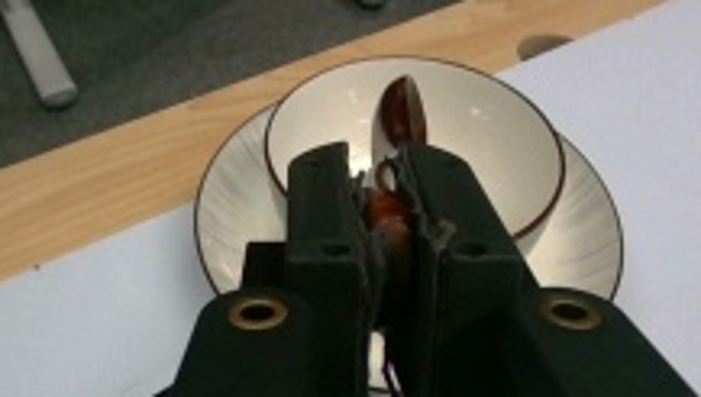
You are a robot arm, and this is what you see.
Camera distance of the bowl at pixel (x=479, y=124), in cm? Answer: ~30.2 cm.
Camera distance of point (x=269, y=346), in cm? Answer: ~6.9 cm.
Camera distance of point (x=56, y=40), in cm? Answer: ~150.8 cm.
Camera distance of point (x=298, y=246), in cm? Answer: ~8.3 cm.
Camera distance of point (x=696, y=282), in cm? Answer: ~32.4 cm.
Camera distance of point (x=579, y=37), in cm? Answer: ~49.5 cm.
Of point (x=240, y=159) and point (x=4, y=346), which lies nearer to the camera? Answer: Point (x=4, y=346).
